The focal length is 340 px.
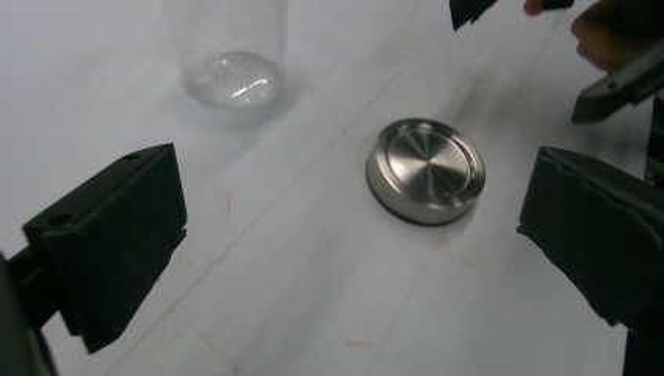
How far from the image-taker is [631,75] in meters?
0.14

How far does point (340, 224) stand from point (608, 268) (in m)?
0.14

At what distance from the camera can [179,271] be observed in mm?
171

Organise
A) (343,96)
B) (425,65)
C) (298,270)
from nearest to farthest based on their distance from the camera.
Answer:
(298,270)
(343,96)
(425,65)

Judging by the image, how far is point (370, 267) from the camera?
0.19 meters

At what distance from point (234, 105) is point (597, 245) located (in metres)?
0.22

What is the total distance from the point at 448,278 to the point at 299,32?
0.24 meters

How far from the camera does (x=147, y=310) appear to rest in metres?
0.16

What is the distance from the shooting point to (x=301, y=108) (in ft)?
0.81

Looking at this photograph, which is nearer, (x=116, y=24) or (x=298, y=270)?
(x=298, y=270)

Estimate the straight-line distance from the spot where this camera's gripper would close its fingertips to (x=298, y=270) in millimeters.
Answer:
90

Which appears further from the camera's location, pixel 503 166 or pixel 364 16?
pixel 364 16

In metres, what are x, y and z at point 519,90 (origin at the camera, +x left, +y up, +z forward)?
(-0.164, 0.086, 0.296)

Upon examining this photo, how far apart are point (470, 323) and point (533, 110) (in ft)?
0.65

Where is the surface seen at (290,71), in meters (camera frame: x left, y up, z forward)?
(0.033, 0.093, 0.269)

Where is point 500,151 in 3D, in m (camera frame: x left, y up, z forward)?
(-0.125, 0.028, 0.251)

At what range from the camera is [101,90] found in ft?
0.76

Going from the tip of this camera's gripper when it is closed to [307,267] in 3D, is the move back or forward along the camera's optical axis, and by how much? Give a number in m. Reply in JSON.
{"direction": "forward", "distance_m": 0.074}

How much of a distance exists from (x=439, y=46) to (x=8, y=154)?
0.33 meters

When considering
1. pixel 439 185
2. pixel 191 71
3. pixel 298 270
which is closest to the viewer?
pixel 298 270

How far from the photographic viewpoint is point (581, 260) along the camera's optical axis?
0.235 feet

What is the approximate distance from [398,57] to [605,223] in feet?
0.86

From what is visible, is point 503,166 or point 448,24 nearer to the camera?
point 503,166

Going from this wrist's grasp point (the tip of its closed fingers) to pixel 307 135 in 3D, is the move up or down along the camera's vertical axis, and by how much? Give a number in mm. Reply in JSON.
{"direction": "up", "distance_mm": 32}

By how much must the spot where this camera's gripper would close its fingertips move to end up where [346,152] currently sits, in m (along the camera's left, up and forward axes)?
(-0.005, 0.019, 0.122)

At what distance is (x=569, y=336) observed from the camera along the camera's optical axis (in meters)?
0.18

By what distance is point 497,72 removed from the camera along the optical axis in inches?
12.08
